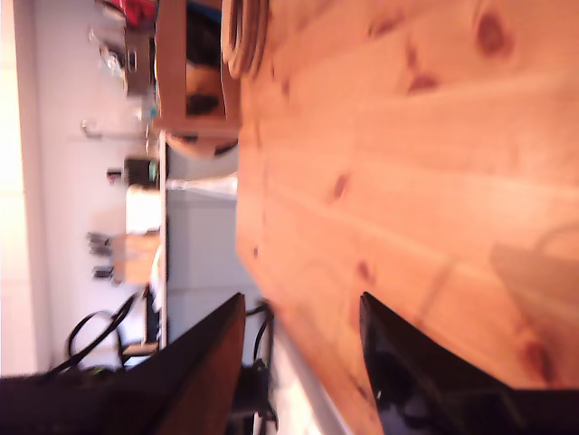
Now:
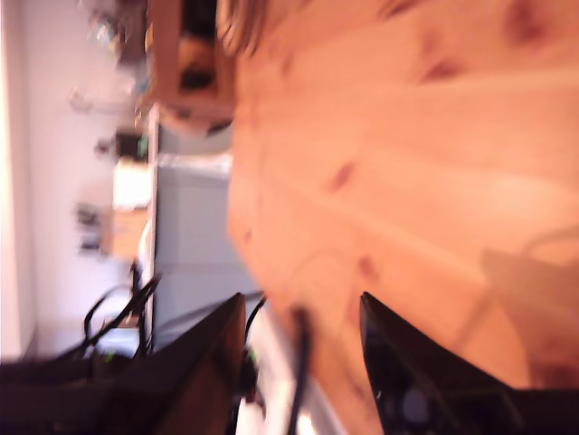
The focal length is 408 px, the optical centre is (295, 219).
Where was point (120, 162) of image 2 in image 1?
[130, 190]
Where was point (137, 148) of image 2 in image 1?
[148, 172]
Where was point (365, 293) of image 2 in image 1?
on the gripper
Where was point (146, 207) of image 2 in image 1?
[157, 232]
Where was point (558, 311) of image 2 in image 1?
[536, 294]
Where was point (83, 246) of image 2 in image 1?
[96, 275]
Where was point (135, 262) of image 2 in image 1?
[147, 288]
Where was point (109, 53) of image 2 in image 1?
[120, 81]
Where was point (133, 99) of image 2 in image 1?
[144, 124]
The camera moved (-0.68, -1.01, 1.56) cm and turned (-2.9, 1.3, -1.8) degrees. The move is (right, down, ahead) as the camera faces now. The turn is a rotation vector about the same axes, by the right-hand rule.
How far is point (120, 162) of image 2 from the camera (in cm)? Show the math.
Same point in image 1: (130, 190)
Lens distortion: small
Without the rotation = (130, 190) rotated by (2.9, -1.3, 1.8) degrees = (120, 163)
Parallax in y = 163 − 162 = 1 px, too small to triangulate
Depth ≈ 216.1 cm
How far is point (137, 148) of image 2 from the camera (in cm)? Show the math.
Same point in image 1: (148, 172)
Lens distortion: small
Without the rotation = (148, 172) rotated by (2.9, -1.3, 1.8) degrees = (138, 146)
Parallax in y = 146 − 148 = -2 px, too small to triangulate
Depth ≈ 217.5 cm
